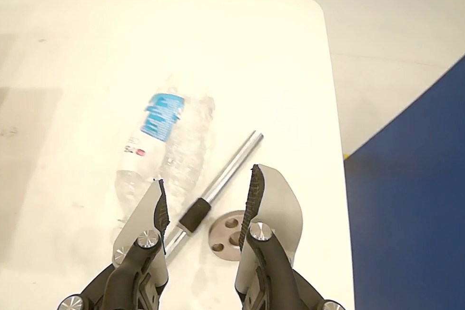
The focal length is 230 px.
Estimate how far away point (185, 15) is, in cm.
35.5
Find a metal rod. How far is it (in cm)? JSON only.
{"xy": [212, 191], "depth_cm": 24.3}
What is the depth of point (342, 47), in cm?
116.4
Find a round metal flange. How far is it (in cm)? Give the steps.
Location: (222, 238)
Edges: (223, 258), (227, 212)
Size in the image = sqrt((227 - 223)**2 + (258 - 212)**2) = 46 px
Real size ~ 4.5 cm
Depth = focal length * real size / size in the image = 230 * 4.5 / 46 = 22.5 cm
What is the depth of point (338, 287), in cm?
22.0
